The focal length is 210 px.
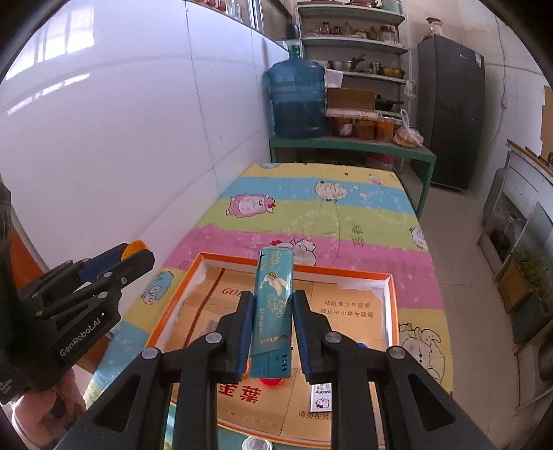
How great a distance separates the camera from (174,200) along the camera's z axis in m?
0.40

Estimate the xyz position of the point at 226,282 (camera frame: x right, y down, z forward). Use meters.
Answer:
(-0.077, 0.064, 0.330)

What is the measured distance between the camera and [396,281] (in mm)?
298

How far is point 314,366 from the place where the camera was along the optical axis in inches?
2.64

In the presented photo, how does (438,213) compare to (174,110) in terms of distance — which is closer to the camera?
(174,110)

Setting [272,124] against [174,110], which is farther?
[272,124]

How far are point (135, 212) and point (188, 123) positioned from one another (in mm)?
238

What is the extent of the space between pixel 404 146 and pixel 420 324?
2.926 feet

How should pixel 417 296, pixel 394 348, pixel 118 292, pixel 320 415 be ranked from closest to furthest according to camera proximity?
pixel 394 348 → pixel 118 292 → pixel 320 415 → pixel 417 296

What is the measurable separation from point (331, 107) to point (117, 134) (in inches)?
37.88

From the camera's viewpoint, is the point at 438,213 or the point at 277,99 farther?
the point at 438,213

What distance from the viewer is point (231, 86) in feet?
1.74

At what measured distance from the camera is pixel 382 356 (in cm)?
6.8

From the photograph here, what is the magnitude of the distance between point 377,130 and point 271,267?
102.4 cm

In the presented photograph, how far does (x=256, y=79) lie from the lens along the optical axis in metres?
0.69

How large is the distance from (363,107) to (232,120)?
698mm

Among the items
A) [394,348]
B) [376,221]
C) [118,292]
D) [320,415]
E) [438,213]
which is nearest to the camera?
[394,348]

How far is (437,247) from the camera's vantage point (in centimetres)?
103.0

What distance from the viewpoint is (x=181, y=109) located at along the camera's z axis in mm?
361

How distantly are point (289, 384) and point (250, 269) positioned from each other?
0.18m

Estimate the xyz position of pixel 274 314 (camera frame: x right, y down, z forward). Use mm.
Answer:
(0, 42, 117)

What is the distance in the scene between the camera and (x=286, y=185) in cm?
56.3

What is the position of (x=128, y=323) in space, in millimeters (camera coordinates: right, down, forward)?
(-241, 135, 272)
